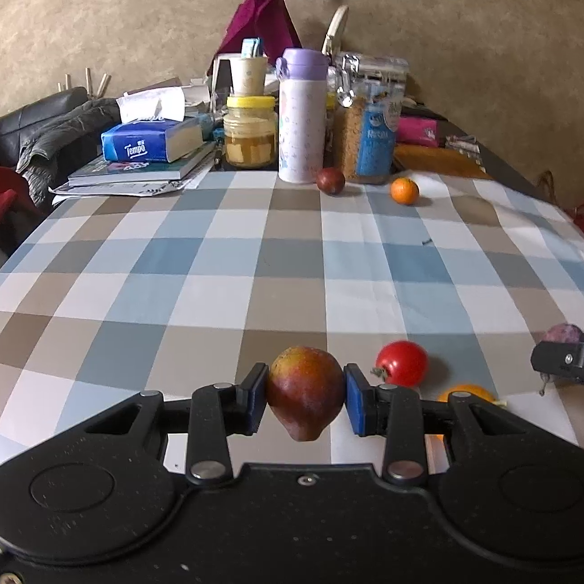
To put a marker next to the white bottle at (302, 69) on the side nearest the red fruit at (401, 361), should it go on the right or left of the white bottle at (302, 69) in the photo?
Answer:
right
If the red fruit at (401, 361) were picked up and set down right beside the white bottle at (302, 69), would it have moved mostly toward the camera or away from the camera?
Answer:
away from the camera
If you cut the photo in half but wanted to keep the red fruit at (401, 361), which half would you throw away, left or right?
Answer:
left
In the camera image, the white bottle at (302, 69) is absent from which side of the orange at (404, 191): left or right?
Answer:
right
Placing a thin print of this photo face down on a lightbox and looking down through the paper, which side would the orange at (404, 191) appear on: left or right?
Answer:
left
